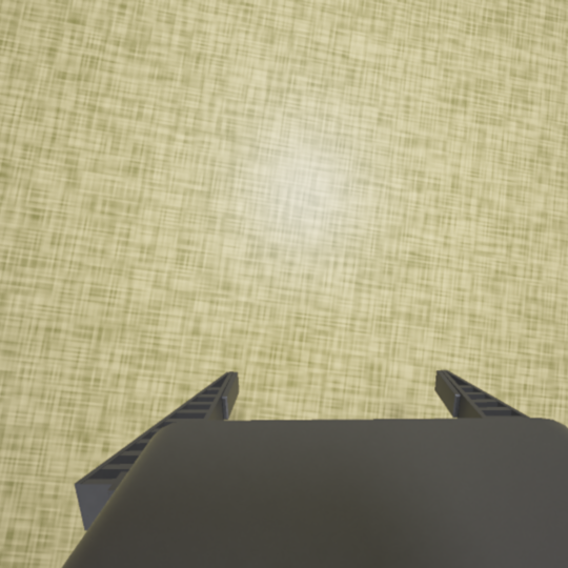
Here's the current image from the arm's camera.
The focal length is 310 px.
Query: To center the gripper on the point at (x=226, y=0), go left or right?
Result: Left
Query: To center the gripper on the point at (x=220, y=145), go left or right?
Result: Left
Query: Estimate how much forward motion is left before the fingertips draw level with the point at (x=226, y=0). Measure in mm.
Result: Around 112mm
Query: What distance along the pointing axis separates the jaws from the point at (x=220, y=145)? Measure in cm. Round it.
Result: Around 8cm
